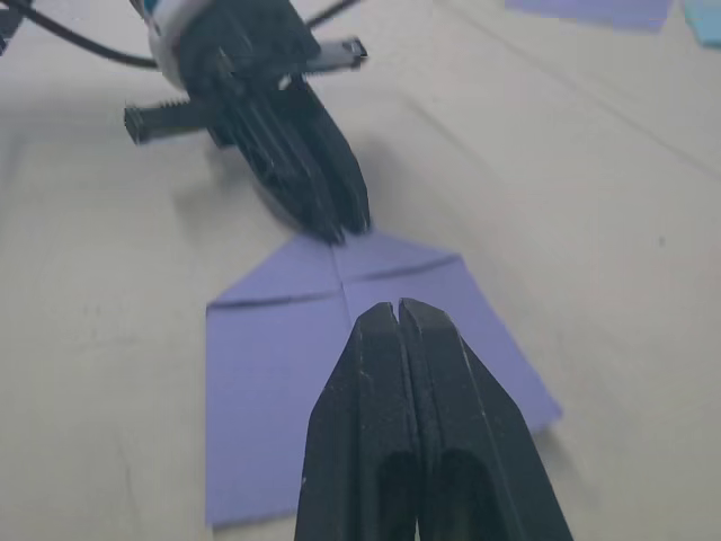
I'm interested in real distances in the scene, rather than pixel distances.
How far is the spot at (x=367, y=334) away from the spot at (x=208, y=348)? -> It comes to 99 millimeters.
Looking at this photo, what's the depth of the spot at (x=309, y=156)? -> Maybe 188 millimeters.
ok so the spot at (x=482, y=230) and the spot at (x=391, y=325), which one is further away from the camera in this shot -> Farther: the spot at (x=482, y=230)
